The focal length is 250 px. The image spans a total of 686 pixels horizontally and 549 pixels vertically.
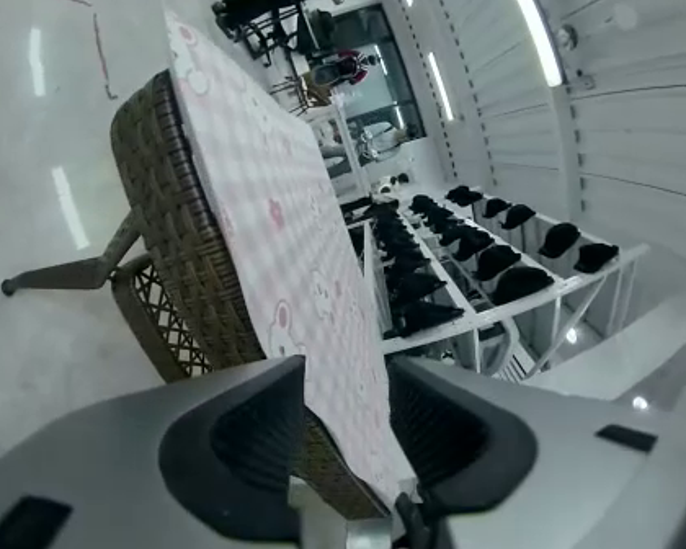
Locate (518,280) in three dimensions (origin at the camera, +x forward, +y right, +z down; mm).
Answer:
(949, 765, 44)

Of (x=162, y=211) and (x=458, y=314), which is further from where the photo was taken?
(x=458, y=314)

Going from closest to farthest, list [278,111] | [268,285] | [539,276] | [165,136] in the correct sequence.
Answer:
1. [165,136]
2. [268,285]
3. [278,111]
4. [539,276]

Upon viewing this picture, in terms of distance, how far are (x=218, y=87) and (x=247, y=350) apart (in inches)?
9.49

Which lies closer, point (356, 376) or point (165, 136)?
point (165, 136)

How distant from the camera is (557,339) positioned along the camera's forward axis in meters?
1.018

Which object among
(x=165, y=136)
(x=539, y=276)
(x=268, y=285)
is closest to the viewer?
(x=165, y=136)

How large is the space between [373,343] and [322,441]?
48.6 centimetres

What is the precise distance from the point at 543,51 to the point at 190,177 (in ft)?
9.165

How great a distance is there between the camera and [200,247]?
15.4 cm

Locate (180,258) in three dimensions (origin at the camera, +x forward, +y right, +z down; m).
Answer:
(0.157, -0.115, -0.008)

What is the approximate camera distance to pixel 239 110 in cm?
22.4

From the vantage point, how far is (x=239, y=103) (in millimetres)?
226

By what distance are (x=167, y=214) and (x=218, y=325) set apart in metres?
0.087

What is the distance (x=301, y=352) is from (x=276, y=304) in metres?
0.057

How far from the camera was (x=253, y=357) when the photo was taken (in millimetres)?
180

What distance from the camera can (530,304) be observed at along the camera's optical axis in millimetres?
899

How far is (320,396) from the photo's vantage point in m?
0.259

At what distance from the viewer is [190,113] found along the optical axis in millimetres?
140

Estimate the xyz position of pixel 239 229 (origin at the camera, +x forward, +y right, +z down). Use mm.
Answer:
(187, -83, -35)

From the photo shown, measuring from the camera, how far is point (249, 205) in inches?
8.38

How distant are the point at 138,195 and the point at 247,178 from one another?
0.331 feet
